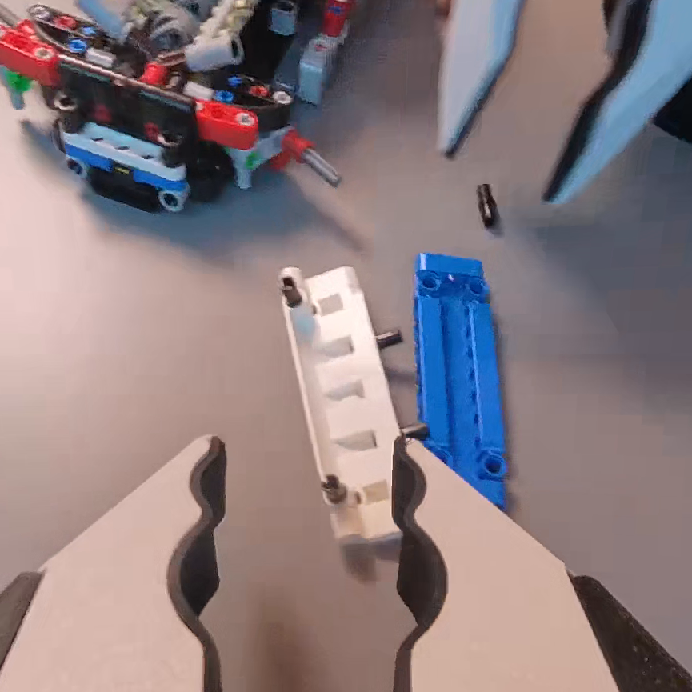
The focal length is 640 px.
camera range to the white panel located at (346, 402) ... 19.4 centimeters.
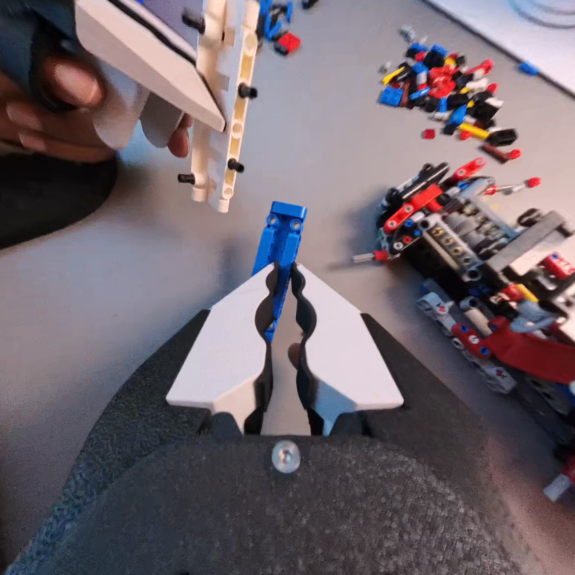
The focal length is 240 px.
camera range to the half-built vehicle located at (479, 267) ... 12.9 centimeters.
